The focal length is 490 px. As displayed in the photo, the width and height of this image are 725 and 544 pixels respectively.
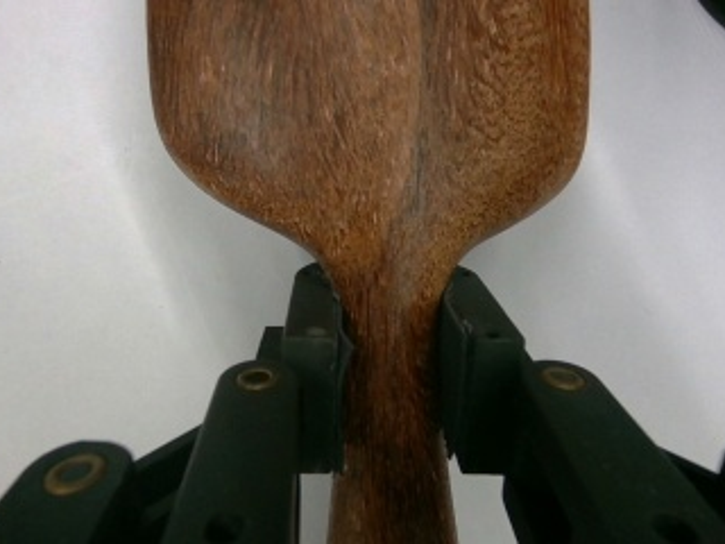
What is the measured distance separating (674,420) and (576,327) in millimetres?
36

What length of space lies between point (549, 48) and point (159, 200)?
95 mm

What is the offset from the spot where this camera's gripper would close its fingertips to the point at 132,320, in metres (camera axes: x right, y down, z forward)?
(-0.062, 0.006, 0.008)

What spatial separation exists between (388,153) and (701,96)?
0.12m

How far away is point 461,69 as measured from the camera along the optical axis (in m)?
0.07

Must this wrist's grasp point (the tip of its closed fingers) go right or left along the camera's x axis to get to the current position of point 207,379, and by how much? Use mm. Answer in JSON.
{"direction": "left", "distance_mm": 43}

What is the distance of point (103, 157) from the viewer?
12.3cm

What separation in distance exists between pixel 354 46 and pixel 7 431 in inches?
4.76

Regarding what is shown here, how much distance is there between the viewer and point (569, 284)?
133mm

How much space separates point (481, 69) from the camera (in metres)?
0.07

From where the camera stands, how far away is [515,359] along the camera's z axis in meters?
0.07

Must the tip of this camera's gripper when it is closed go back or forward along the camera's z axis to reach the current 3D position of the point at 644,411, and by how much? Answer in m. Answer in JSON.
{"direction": "forward", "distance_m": 0.020}

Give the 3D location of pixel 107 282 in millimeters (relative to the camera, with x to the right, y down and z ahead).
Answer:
(-64, 3, 121)

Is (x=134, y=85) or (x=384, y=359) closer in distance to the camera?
(x=384, y=359)

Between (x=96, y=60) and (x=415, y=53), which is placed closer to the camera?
(x=415, y=53)

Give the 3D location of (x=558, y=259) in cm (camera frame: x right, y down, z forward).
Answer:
(5.2, -0.3, 13.3)

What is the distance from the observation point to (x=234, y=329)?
4.86 inches

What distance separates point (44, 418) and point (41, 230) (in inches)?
1.84

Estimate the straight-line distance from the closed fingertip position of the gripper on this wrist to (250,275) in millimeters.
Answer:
35

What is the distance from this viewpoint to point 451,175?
0.07 m

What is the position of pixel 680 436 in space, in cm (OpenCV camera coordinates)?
(8.4, 4.3, 13.3)

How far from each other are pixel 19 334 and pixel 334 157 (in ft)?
0.32

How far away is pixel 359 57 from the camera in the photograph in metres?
0.07

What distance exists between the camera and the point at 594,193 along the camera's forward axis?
0.443 ft
